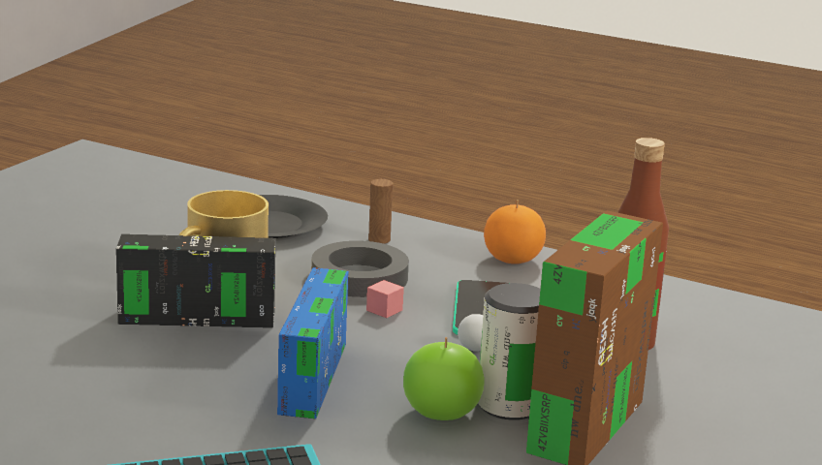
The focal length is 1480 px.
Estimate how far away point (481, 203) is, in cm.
436.0
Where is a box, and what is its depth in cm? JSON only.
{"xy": [196, 281], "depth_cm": 160.7}
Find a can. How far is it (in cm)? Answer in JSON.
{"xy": [509, 349], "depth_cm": 143.1}
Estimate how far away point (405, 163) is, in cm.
467.2
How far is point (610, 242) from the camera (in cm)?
138.1
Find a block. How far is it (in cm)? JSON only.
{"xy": [385, 298], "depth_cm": 166.3}
